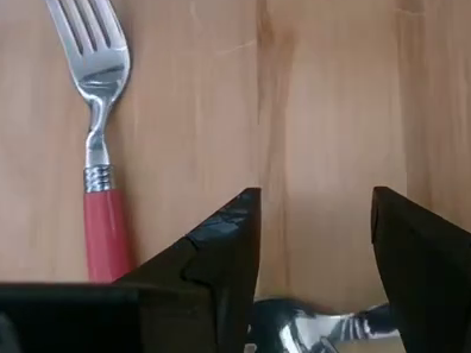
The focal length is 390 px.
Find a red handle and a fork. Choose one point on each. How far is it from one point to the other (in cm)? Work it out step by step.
Red handle: at (108, 253), depth ≈ 13.5 cm
Fork: at (87, 24), depth ≈ 15.7 cm
Gap in the image plane ≈ 8.9 cm
Depth gap = 15.7 − 13.5 = 2.2 cm
Total distance = √(gap in the image plane² + depth gap²) = √(8.9² + 2.2²) = 9.2 cm
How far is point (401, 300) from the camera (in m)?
0.085
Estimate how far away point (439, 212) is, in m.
0.119
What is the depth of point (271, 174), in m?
0.133
